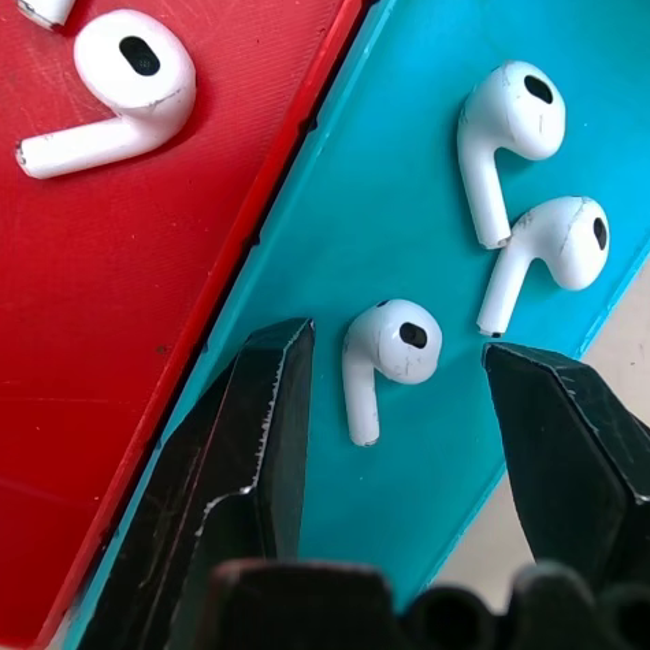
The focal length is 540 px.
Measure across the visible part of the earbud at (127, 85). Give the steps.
Actual size: about 2.6 cm
Endpoints: (83, 168), (160, 25)
Size in the image = sqrt((160 - 83)^2 + (168 - 25)^2) = 162 px
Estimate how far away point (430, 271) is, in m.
0.104
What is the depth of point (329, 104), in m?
0.070
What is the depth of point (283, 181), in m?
0.071
